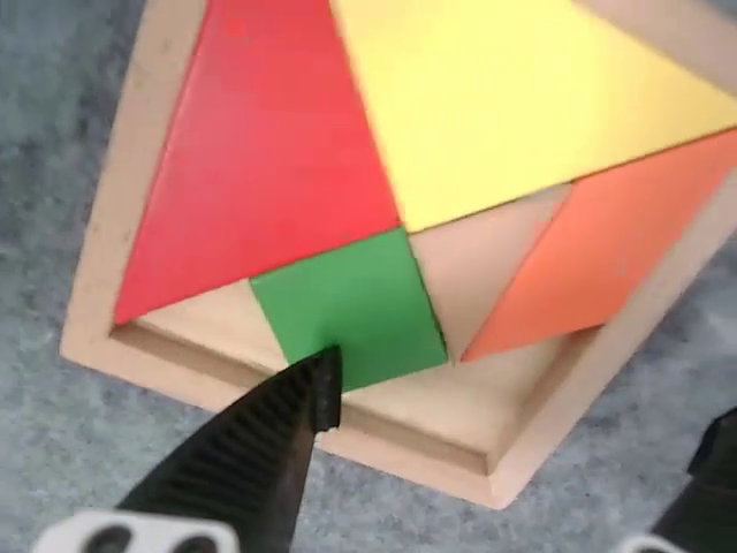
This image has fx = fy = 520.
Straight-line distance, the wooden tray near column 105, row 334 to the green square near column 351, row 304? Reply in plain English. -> They're about 58 millimetres apart.
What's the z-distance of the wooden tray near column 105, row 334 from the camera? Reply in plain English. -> About 123 millimetres.
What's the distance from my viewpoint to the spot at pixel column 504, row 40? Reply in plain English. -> Roughly 100 millimetres.
